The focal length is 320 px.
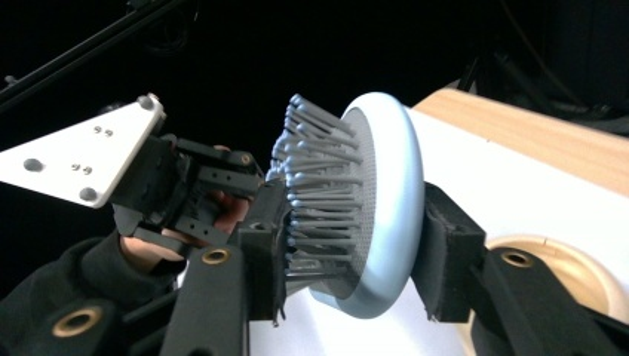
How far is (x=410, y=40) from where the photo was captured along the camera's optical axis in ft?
4.030

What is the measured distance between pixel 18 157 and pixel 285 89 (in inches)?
39.91

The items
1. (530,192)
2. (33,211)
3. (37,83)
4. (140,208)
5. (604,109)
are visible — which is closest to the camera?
(140,208)

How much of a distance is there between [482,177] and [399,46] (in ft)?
3.147

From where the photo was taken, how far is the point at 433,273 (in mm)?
77

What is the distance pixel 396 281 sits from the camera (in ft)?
0.265

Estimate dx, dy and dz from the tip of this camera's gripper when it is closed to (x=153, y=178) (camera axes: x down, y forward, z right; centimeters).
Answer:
(-0.6, 9.4, -11.2)

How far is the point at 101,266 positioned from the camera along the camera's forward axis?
0.284 meters

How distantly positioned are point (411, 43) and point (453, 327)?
45.90 inches

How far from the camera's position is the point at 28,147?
0.167 metres

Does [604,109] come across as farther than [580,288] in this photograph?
Yes

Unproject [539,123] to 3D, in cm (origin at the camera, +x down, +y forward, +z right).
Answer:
(-7.8, 46.1, 32.4)

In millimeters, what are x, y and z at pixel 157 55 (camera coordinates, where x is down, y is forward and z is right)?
(-360, 943, -459)

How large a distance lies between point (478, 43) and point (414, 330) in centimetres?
128.9

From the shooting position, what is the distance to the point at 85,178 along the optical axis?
0.535 ft

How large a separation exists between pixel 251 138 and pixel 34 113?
61.8cm

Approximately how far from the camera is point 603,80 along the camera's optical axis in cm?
112.2

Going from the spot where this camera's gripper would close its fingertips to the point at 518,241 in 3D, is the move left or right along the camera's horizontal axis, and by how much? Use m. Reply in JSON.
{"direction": "right", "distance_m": 0.141}

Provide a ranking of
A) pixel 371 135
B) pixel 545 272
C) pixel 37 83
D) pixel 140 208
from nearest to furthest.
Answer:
pixel 545 272, pixel 371 135, pixel 140 208, pixel 37 83

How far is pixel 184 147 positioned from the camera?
0.719ft

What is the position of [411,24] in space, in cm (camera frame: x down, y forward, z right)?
(-57.4, 120.0, 36.5)

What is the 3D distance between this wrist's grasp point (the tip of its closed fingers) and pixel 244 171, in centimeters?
12.4

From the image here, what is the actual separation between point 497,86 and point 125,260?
1515mm

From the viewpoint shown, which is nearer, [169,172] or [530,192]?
[169,172]

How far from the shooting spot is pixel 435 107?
595 millimetres

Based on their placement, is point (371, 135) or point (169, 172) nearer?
point (371, 135)

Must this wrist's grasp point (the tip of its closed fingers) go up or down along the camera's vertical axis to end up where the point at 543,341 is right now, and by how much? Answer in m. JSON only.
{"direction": "down", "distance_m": 0.018}
